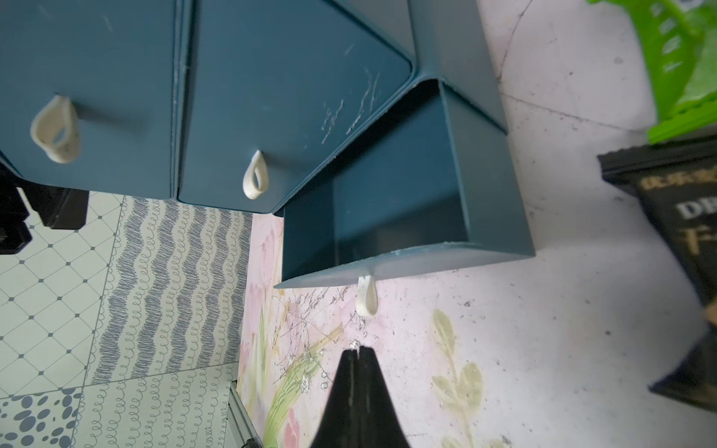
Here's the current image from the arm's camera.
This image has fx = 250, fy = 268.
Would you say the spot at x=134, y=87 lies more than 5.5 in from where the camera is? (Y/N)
N

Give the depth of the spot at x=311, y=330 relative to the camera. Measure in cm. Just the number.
30.8

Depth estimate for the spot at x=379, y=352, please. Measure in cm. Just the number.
20.5

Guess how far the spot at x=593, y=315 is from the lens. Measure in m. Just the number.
0.105

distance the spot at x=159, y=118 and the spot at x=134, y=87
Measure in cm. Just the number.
1.6

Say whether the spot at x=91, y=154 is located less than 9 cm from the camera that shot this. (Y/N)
N

